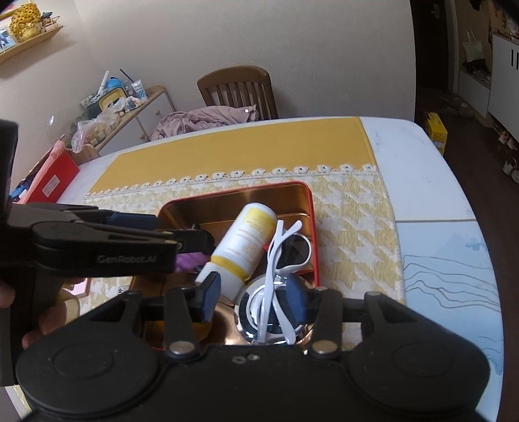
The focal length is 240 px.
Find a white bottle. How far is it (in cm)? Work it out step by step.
Location: (236, 255)
Opposite edges: (222, 238), (259, 261)
Apparent size = √((259 − 222)² + (261 − 238)²) = 44 px
Real size ≈ 4.3 cm
Depth = focal length × real size / apparent size = 240 × 4.3 / 44 = 23.5 cm
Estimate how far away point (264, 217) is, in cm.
24.9
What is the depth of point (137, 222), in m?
0.211
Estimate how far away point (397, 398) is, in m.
0.034
